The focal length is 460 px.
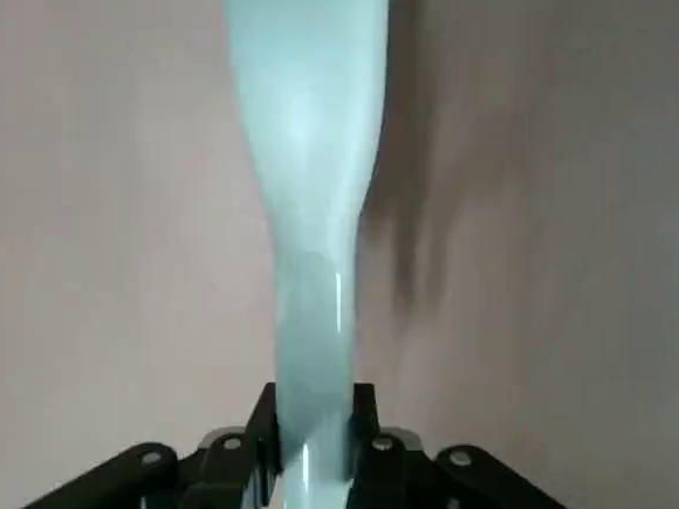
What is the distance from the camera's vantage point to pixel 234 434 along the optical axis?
112 millimetres

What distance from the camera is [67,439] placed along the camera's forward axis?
1.037 feet

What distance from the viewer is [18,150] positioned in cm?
23.9

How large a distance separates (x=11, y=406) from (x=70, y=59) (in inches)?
9.42

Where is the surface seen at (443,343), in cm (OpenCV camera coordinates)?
(5.8, 5.0, 25.3)

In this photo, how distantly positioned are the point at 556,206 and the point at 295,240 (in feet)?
0.505

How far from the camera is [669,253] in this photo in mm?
219

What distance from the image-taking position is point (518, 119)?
8.06 inches

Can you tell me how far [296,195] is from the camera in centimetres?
11.5

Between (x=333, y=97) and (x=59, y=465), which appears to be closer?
(x=333, y=97)

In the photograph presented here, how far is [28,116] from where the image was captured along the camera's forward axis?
231 millimetres

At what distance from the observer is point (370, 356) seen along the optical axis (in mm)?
261

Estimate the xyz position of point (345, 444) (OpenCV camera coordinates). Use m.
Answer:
(0.002, 0.054, 0.128)

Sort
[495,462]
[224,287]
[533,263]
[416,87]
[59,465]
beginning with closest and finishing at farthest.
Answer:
[495,462], [416,87], [533,263], [224,287], [59,465]

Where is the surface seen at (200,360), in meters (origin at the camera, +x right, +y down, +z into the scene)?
(-0.085, 0.065, 0.277)

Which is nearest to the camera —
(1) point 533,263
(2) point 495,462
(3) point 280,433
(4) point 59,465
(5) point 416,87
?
(2) point 495,462

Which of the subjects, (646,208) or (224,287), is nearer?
(646,208)

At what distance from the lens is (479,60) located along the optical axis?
19.8 cm

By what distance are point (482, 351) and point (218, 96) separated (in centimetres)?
19.2

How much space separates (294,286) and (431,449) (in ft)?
0.685

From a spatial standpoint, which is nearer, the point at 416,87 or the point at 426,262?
the point at 416,87

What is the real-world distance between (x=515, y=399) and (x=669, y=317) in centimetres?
9.1

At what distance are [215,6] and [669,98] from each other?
20.2cm
